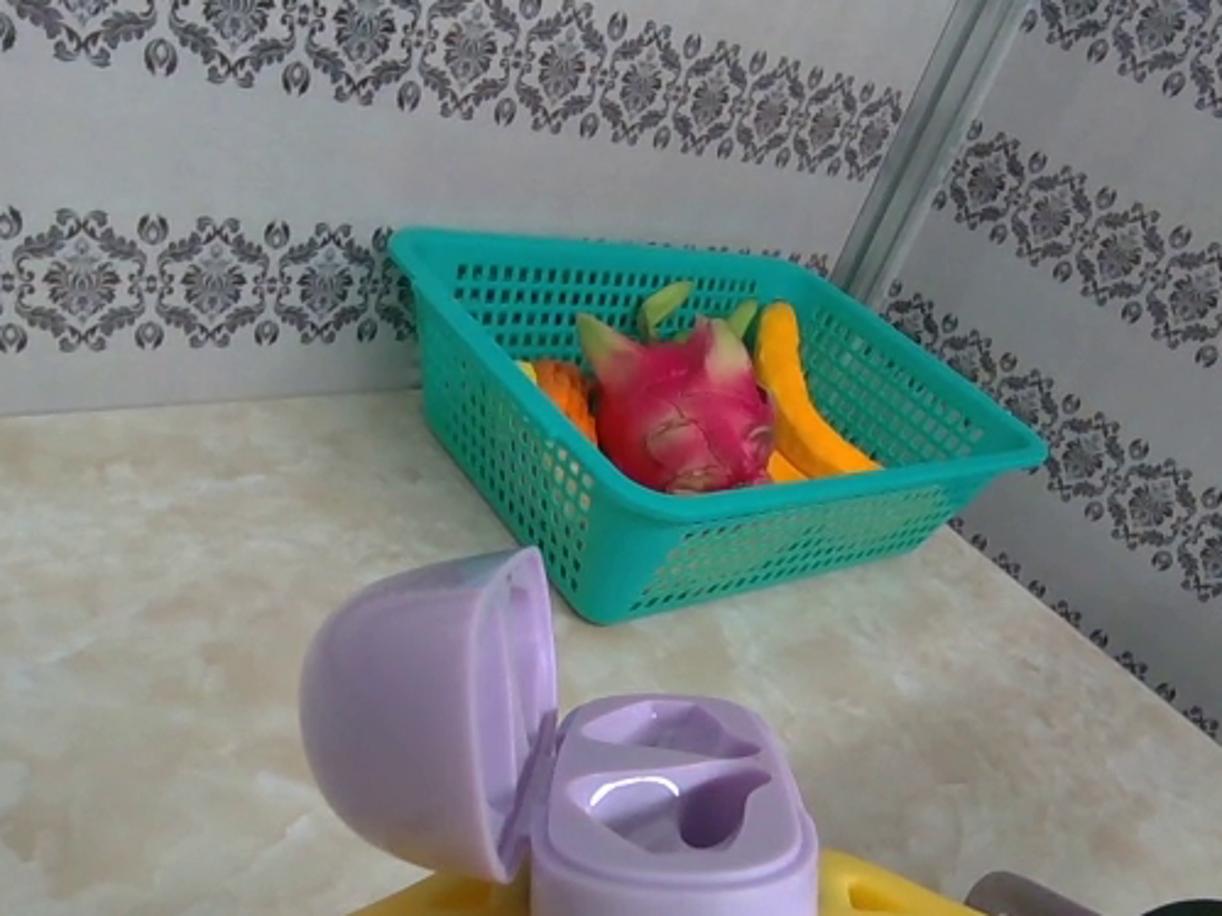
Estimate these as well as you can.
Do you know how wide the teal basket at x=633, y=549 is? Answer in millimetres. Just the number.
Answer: 364
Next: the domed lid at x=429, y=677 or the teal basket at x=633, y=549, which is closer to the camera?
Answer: domed lid
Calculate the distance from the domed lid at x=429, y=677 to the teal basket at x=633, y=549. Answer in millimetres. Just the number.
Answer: 370
